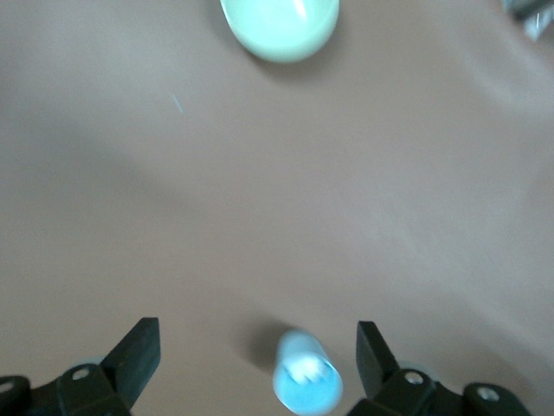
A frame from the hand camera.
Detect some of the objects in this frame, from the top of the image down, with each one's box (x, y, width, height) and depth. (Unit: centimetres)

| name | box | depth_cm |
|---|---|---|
| mint green bowl | [221, 0, 118, 62] | 41.7 |
| light blue cylinder | [274, 330, 69, 86] | 43.5 |

